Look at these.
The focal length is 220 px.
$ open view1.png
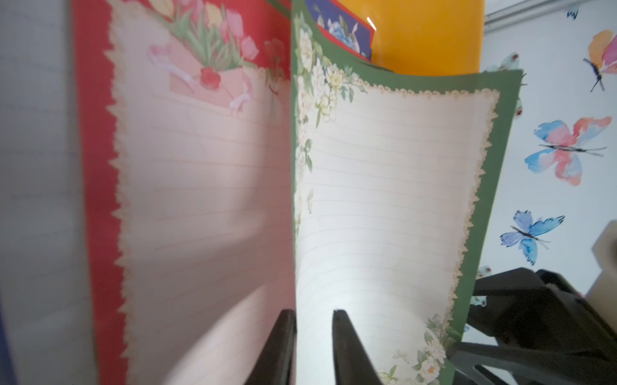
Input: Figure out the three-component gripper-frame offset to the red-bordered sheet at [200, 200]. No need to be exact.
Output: left: 43 mm, up: 49 mm, forward: 11 mm
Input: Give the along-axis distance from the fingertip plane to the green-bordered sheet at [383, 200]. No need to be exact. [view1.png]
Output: 59 mm
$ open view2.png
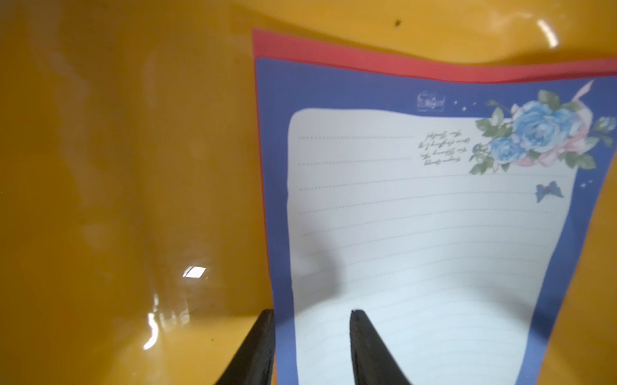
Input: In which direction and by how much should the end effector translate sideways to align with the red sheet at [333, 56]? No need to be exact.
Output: right: 8 mm
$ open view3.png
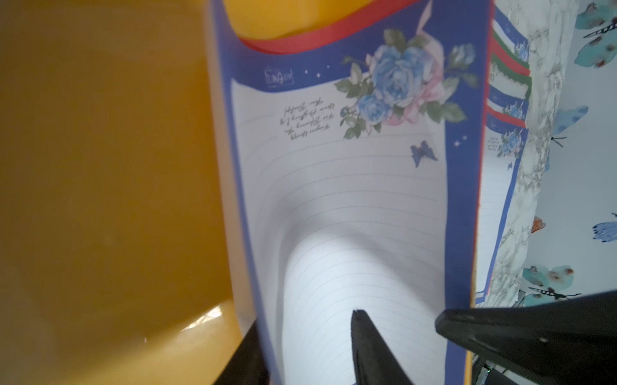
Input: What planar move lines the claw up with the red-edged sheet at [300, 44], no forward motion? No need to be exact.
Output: left: 5 mm, up: 102 mm
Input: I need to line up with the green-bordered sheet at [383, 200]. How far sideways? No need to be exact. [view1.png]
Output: right: 46 mm
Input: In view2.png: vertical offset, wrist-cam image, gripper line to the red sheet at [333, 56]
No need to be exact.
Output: up: 95 mm
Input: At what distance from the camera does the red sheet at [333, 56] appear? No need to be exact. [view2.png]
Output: 77 mm
